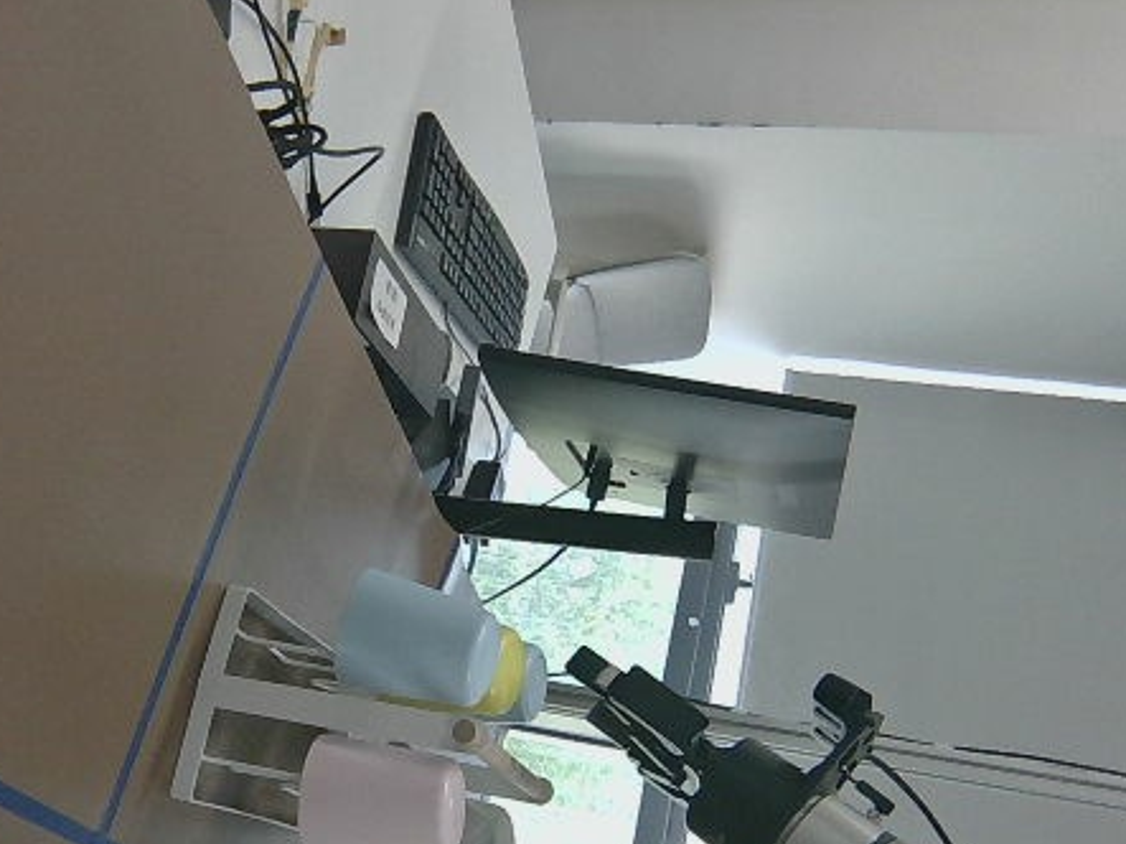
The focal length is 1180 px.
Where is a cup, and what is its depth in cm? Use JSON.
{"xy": [377, 804], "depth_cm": 66.2}
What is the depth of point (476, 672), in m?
0.700
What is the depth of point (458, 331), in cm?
136.3
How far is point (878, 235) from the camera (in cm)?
236.5
